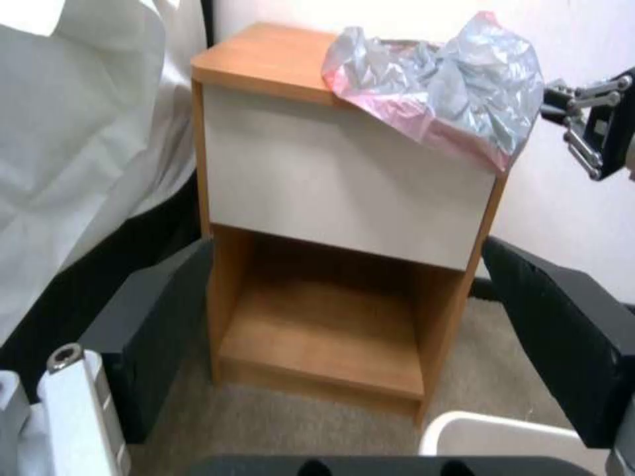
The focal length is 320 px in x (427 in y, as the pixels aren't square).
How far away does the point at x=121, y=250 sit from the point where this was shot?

About 381 millimetres.

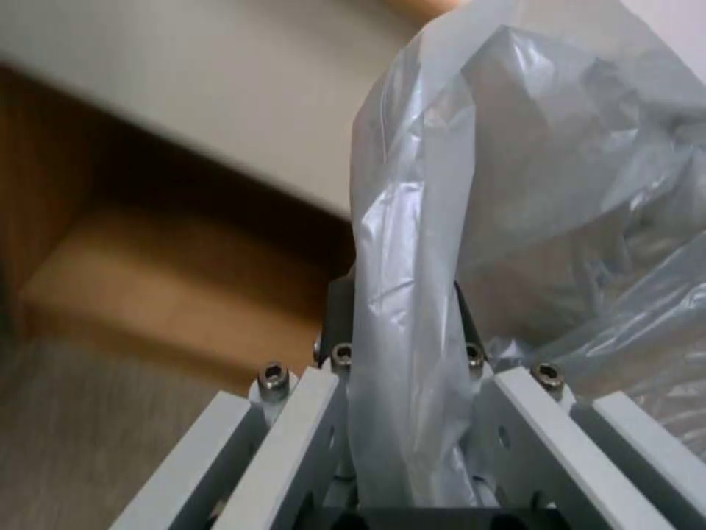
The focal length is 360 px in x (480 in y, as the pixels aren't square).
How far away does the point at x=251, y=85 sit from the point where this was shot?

About 283 millimetres.

